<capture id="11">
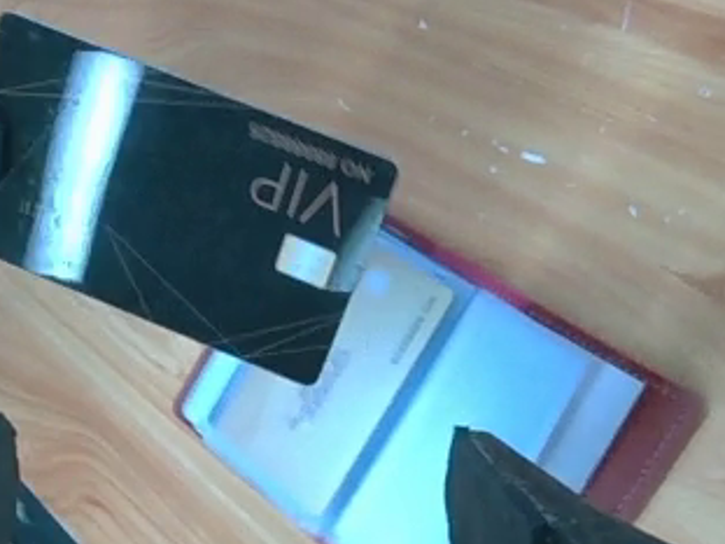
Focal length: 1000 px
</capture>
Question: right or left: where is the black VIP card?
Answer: Left

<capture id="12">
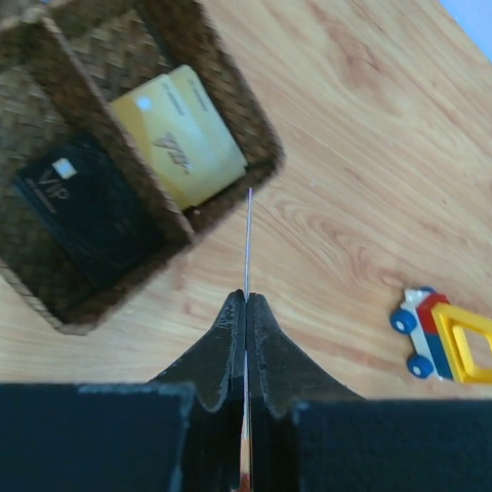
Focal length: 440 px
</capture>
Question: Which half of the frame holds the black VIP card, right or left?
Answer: Left

